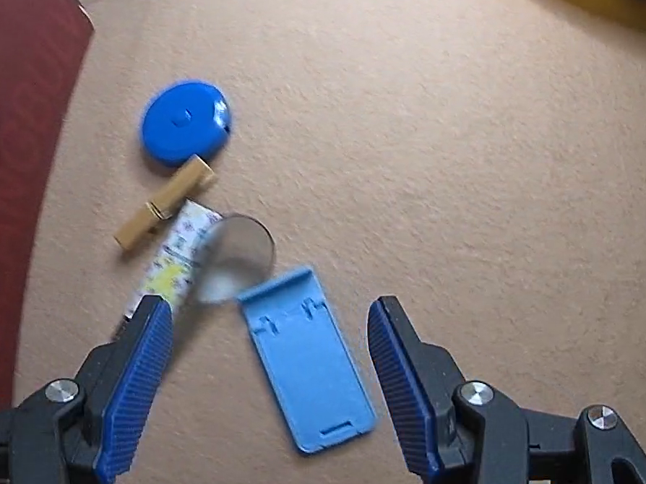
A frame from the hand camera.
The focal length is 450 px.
- Can the hand, opened 1 inch, get around the blue lid at (187, 118)?
- Nope
- Depth reading at the blue lid at (187, 118)? Use inches. Tell me briefly.
- Relative to the camera, the blue lid at (187, 118) sits at a depth of 9.2 inches.
